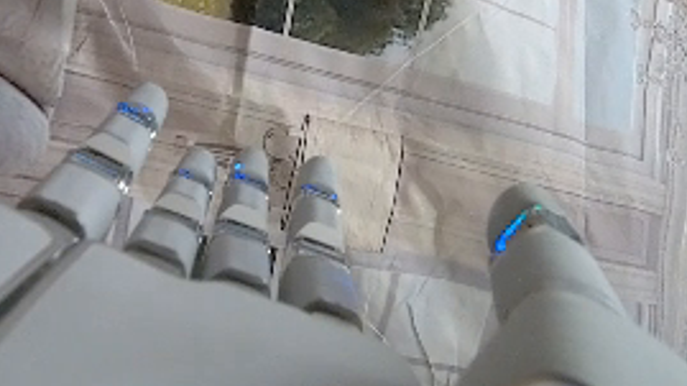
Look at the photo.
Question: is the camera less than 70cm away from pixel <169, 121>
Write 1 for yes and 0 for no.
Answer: 1

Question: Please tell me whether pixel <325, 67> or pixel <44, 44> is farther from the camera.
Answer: pixel <325, 67>

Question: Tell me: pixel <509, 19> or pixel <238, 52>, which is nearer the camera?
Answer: pixel <238, 52>

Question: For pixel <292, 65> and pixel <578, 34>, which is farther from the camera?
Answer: pixel <578, 34>

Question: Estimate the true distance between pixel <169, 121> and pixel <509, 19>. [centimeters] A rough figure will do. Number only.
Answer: 34

